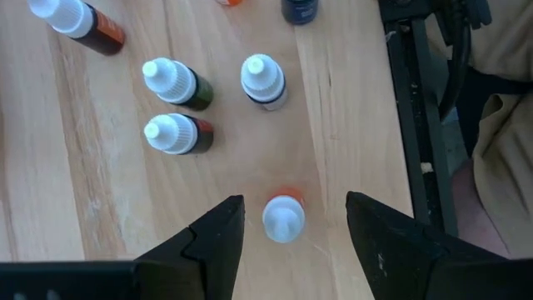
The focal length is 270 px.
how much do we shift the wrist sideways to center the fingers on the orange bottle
Close to 0.4 cm left.
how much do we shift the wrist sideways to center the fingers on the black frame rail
Close to 6.6 cm right.
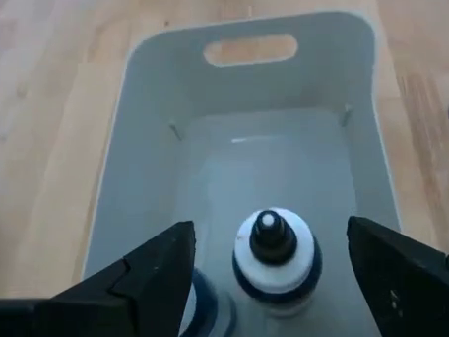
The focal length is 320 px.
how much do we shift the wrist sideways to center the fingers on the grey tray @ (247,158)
Close to 0.5 cm left.
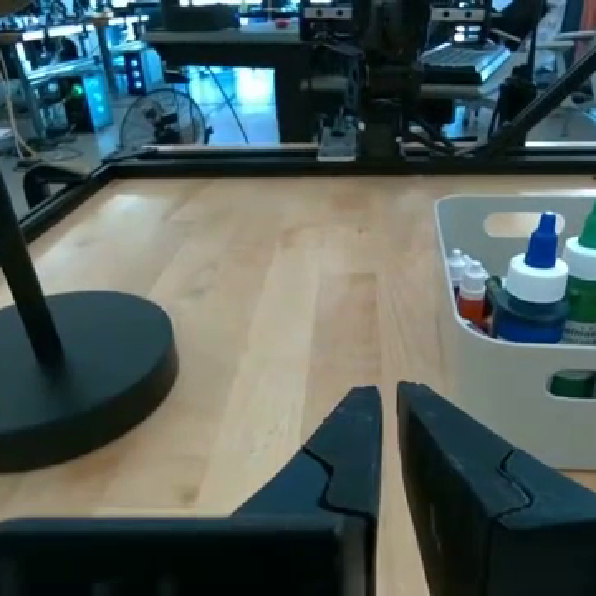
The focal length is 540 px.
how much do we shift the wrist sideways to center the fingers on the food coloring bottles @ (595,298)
Close to 11.7 cm right.
